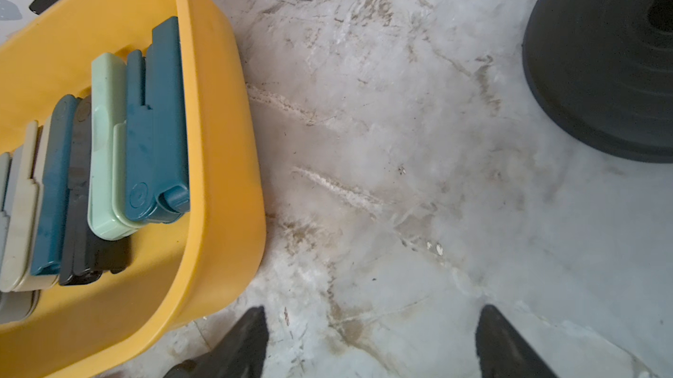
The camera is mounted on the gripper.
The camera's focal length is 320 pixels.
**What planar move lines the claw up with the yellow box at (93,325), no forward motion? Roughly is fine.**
Go 21cm to the left and 13cm down.

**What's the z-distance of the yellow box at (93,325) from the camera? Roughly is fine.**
The camera is 23cm from the yellow box at (93,325).

